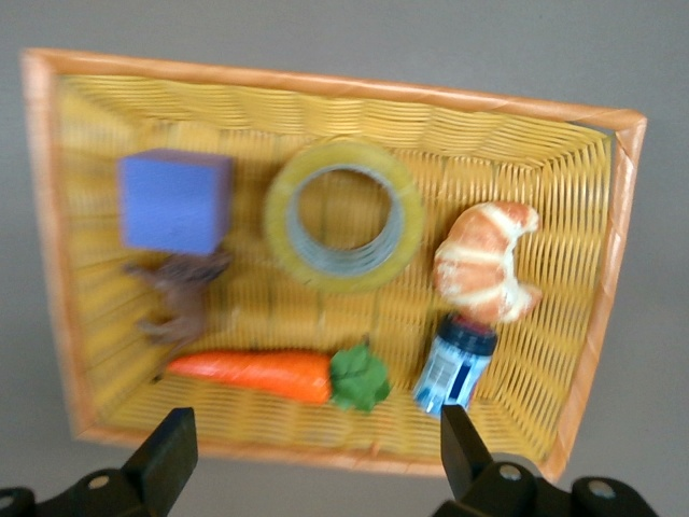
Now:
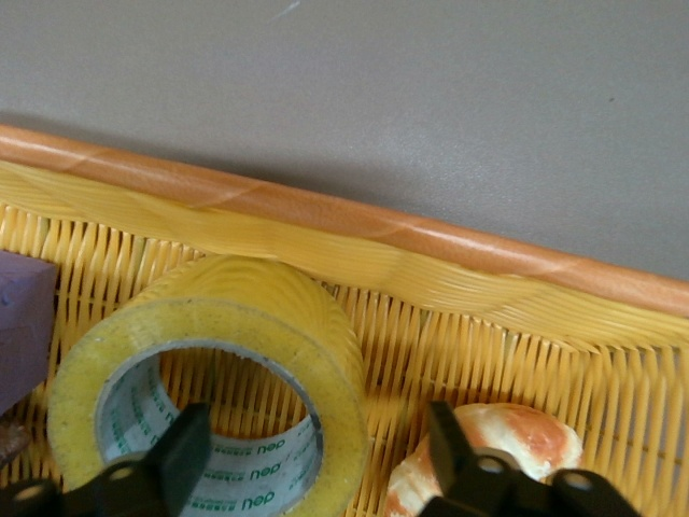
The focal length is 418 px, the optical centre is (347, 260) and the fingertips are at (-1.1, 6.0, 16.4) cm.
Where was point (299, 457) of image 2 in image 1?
[386, 240]
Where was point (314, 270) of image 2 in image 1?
[382, 137]
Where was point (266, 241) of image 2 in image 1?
[359, 118]
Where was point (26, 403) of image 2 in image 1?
[221, 243]
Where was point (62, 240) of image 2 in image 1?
[236, 142]
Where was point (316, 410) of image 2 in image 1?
[397, 196]
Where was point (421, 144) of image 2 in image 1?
[432, 59]
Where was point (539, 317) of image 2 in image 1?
[507, 143]
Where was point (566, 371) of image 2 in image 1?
[529, 182]
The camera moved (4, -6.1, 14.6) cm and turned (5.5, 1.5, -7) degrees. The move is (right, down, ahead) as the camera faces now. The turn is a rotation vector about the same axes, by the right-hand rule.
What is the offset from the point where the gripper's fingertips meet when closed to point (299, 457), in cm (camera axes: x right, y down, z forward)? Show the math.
Same point in image 1: (386, 240)
Lens distortion: small
Corrected for the turn = (386, 240) rotated by (-5.5, -1.5, 7) degrees = (375, 284)
Disparity in y = 284 - 457 = -173 px
Pixels from centre = 284 - 260 = 24 px
Depth = (focal length · move down - pixels from centre · move ahead) / disparity = (418 · (-6.1) - 24 · 14.6) / (-173) = (-2549.8 - 350.4) / (-173) = -2900.2 / (-173) = 16.8 cm
Right of the camera = (x - centre x) · depth / focal length = (299 - 347) · 16.8 / 418 = -1.9 cm
Down from the camera = (y - centre y) · depth / focal length = (457 - 260) · 16.8 / 418 = 7.9 cm
Offset = (right, down, depth) - fingertips = (-1.9, 7.9, 16.8) - (-1.1, 6.0, 16.4) = (-0.8, 1.9, 0.4) cm
Is that point where the fingertips would close? no
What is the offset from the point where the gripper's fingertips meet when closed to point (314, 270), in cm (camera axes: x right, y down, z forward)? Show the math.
Same point in image 1: (382, 137)
Lens distortion: small
Corrected for the turn = (382, 137) rotated by (-5.5, -1.5, 7) degrees = (382, 184)
Disparity in y = 184 - 270 = -86 px
Pixels from centre = 184 - 260 = -76 px
Depth = (focal length · move down - pixels from centre · move ahead) / disparity = (418 · (-6.1) - (-76) · 14.6) / (-86) = (-2549.8 - (-1109.6)) / (-86) = -1440.2 / (-86) = 16.7 cm
Right of the camera = (x - centre x) · depth / focal length = (314 - 347) · 16.7 / 418 = -1.3 cm
Down from the camera = (y - centre y) · depth / focal length = (270 - 260) · 16.7 / 418 = 0.4 cm
Offset = (right, down, depth) - fingertips = (-1.3, 0.4, 16.7) - (-1.1, 6.0, 16.4) = (-0.2, -5.6, 0.3) cm
Is that point where the fingertips would close? no
